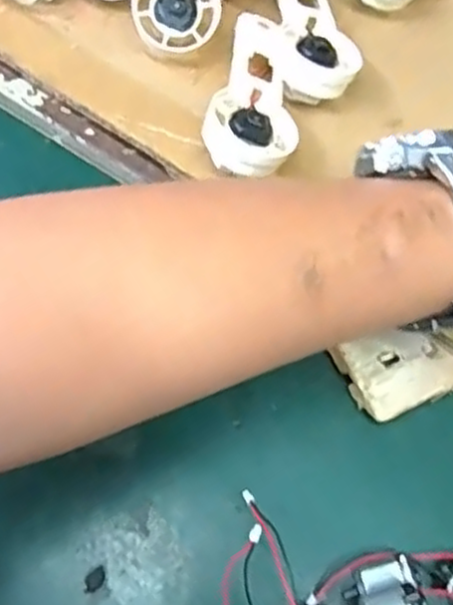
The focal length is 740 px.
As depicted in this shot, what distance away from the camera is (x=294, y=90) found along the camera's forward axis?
1.135ft

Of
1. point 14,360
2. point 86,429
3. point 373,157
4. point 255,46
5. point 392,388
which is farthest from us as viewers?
point 255,46

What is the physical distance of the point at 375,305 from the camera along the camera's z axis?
245 millimetres

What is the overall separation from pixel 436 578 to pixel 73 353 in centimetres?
17.7

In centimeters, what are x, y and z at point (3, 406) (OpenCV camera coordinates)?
(-5.8, 2.7, 19.1)

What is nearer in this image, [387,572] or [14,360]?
[14,360]

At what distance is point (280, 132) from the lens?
33.1 cm

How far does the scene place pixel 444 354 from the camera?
1.042ft

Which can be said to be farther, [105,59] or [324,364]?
[105,59]

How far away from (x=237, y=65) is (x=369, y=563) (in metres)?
0.22

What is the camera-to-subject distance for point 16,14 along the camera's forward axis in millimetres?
381

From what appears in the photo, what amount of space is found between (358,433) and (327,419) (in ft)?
0.05

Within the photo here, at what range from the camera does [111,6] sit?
1.272 feet

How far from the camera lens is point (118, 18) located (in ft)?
1.27

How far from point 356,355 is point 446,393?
43 mm

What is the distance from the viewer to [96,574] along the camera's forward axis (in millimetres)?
291

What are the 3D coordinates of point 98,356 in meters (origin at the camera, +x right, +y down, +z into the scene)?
(-0.035, 0.015, 0.199)

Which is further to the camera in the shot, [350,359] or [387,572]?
[350,359]

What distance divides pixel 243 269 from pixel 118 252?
3.7 centimetres

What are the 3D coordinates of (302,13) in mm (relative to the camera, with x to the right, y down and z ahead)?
(35, -132, 356)

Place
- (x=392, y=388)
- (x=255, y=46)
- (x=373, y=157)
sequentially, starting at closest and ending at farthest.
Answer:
(x=373, y=157), (x=392, y=388), (x=255, y=46)

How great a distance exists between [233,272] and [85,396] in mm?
54

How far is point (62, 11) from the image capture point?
38.3cm
